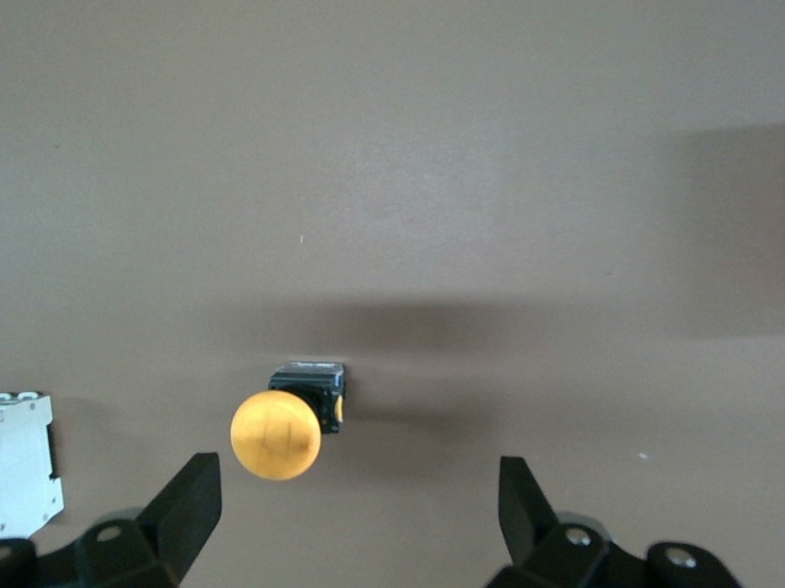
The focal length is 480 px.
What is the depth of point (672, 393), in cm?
26.4
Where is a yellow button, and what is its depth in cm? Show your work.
Pixel: (276, 434)
Edge pixels: (231, 435), (320, 435)
Size in pixels = 320 - 231 = 89 px
Actual size ≈ 3.8 cm
Distance = focal length * actual size / size in pixels = 480 * 3.8 / 89 = 20.5 cm
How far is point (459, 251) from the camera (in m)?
0.264
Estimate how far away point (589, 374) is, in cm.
26.6
